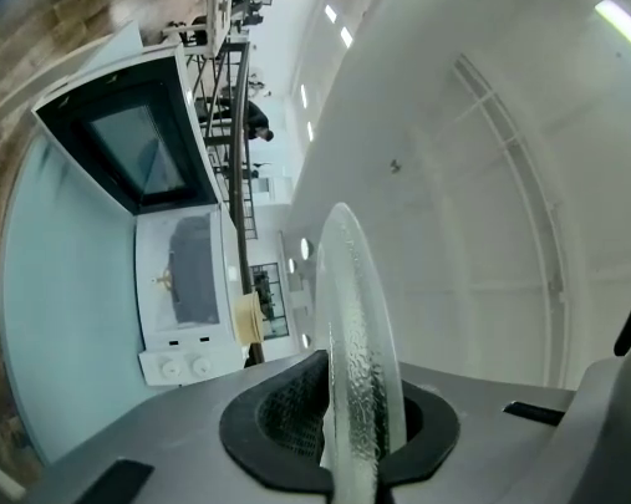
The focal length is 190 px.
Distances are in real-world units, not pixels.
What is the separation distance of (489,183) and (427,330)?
2256 mm

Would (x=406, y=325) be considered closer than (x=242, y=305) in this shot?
No

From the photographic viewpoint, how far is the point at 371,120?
7.903 ft

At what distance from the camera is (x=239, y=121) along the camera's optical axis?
3.670 feet

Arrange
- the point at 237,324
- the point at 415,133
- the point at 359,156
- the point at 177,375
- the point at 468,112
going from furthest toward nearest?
the point at 359,156 → the point at 415,133 → the point at 468,112 → the point at 237,324 → the point at 177,375

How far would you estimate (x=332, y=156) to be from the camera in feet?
10.41

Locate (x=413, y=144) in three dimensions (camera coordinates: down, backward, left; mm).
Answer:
(-1659, -2458, -1479)

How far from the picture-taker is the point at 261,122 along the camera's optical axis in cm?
265.4

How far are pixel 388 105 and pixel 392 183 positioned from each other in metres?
1.24

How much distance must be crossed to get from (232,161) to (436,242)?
261.5 centimetres

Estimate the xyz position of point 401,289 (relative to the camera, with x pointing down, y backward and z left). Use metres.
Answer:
(0.648, -3.043, -1.491)

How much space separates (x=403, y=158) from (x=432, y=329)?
2.73 metres

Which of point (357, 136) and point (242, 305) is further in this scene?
point (357, 136)

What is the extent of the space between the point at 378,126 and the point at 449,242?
6.551 feet

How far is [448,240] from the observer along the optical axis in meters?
2.19

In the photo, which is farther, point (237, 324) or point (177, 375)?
point (237, 324)

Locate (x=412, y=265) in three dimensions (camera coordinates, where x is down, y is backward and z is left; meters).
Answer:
(0.215, -2.805, -1.562)

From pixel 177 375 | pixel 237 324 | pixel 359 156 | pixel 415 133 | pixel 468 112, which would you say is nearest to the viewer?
pixel 177 375

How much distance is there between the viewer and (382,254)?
343.7 centimetres

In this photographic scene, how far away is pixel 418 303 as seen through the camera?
2.71 metres

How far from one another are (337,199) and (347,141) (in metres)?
1.46

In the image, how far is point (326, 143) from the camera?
295.4cm

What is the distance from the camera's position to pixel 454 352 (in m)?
2.07
